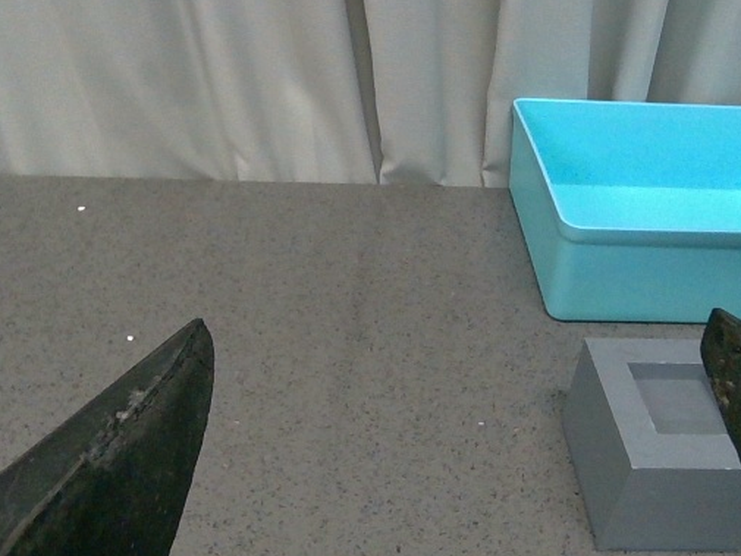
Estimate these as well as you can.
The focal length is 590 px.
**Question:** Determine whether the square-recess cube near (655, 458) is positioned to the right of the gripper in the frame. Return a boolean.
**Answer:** True

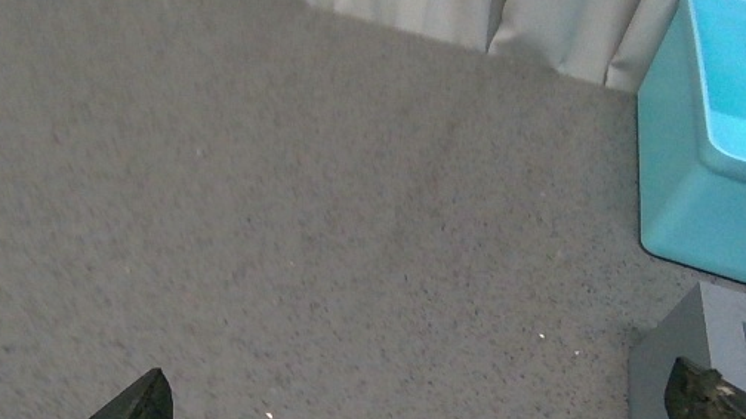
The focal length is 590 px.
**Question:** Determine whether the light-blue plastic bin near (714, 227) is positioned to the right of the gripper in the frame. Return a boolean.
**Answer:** True

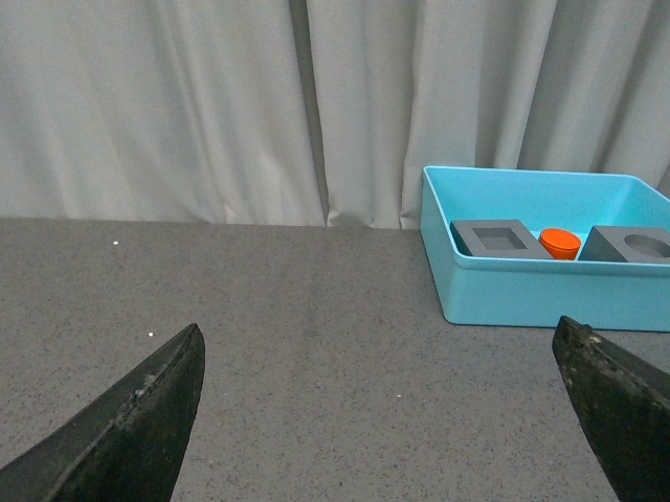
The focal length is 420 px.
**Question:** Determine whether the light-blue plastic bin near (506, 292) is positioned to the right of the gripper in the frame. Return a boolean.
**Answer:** True

